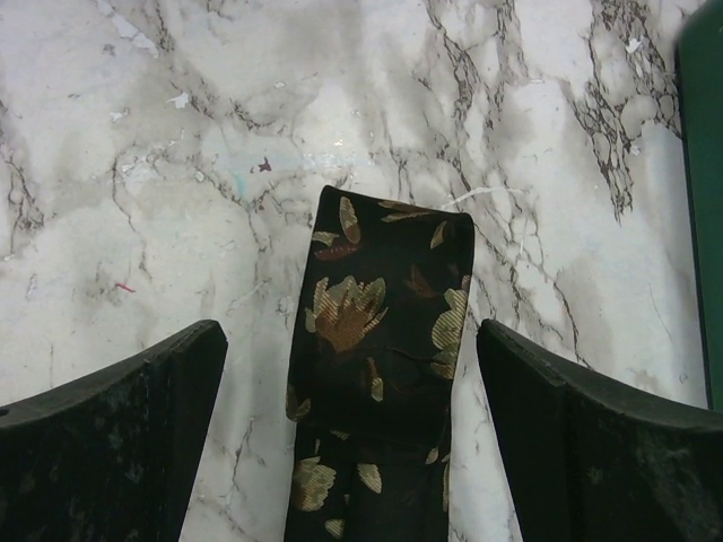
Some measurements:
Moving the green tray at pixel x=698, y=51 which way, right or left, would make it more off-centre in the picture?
Right.
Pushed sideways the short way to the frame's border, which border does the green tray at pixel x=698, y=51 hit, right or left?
Right.
